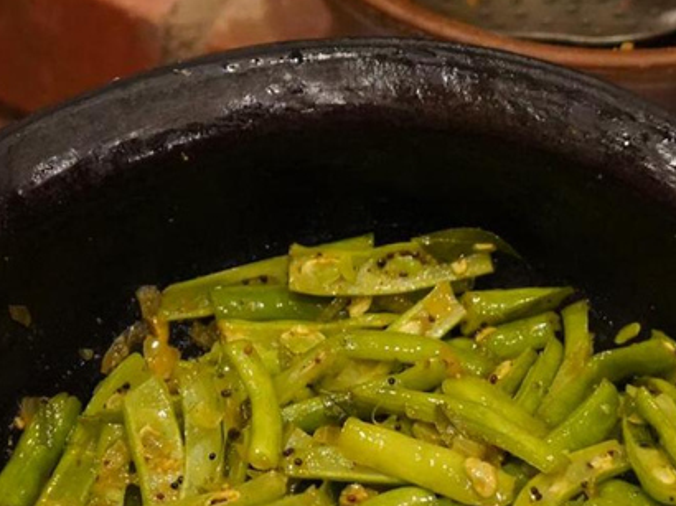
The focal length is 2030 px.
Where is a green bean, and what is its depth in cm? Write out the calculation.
Position in the image: (236, 276)
Edge pixels: (160, 307), (371, 236)
Apparent size = sqrt((371 - 160)**2 + (307 - 236)**2) = 223 px
Physical size ~ 6.0 cm
Distance = focal length * physical size / apparent size = 2030 * 6.0 / 223 = 54.6 cm
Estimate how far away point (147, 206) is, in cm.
52.6
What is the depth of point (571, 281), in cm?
54.5
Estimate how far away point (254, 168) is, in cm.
53.1
